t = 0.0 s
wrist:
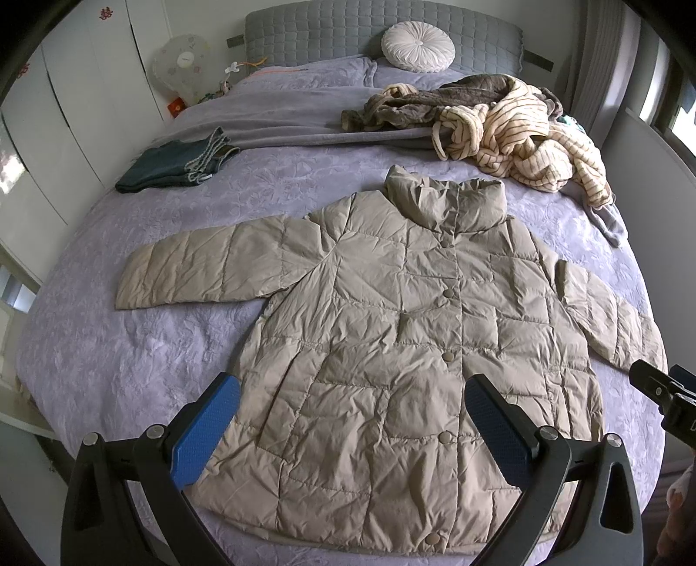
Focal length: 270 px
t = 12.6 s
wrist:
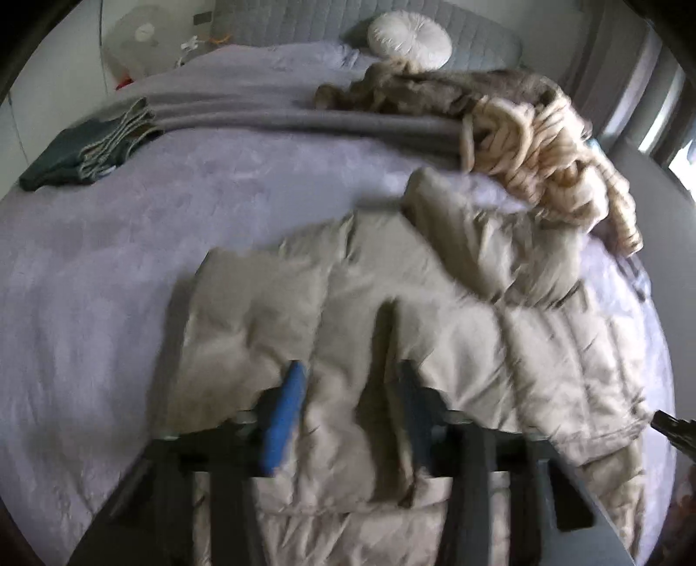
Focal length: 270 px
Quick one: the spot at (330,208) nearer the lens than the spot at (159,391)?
no

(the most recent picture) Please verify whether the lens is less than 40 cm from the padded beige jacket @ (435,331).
yes

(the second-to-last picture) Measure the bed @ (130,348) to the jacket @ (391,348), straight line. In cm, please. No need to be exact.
~45 cm

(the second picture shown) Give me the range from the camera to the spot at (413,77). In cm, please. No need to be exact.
~31 cm

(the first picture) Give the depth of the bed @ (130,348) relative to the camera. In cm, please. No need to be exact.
~36 cm

